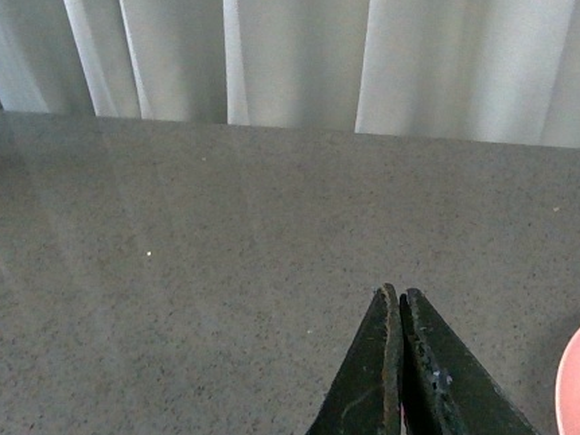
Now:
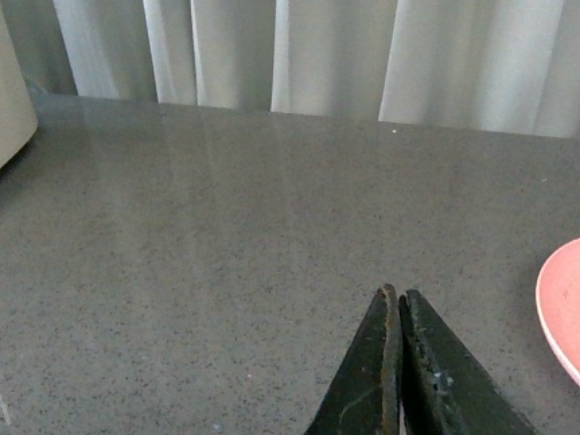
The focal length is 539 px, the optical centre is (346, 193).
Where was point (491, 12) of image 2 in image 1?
[487, 0]
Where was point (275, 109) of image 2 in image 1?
[232, 121]
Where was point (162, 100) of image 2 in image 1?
[98, 112]
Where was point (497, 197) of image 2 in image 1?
[498, 235]
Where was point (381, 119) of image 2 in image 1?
[358, 129]
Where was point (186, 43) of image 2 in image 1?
[121, 46]
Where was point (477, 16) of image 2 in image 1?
[469, 5]
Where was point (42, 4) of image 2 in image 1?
out of view
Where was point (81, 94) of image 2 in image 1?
[9, 108]
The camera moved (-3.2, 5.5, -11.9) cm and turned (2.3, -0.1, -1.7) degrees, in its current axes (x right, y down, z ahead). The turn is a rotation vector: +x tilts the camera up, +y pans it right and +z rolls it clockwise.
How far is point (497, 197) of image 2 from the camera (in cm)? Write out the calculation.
Same point in image 1: (498, 235)
Lens distortion: small
Without the rotation = (498, 235) rotated by (-2.3, 0.1, 1.7) degrees = (498, 261)
Parallax in y = 261 - 197 = 64 px
Pixels from centre = 261 - 193 = 68 px
Depth = (focal length * move down - pixels from centre * move ahead) / parallax = (539 * 5.5 - 68 * (-11.9)) / 64 = (2964.5 - (-809.2)) / 64 = 3773.7 / 64 = 59.0 cm
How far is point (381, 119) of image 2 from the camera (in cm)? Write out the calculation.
Same point in image 1: (358, 129)
Lens distortion: small
Without the rotation = (358, 129) rotated by (-2.3, 0.1, 1.7) degrees = (360, 151)
Parallax in y = 151 - 119 = 32 px
Pixels from centre = 151 - 193 = -42 px
Depth = (focal length * move down - pixels from centre * move ahead) / parallax = (539 * 5.5 - (-42) * (-11.9)) / 32 = (2964.5 - 499.8) / 32 = 2464.7 / 32 = 77.0 cm
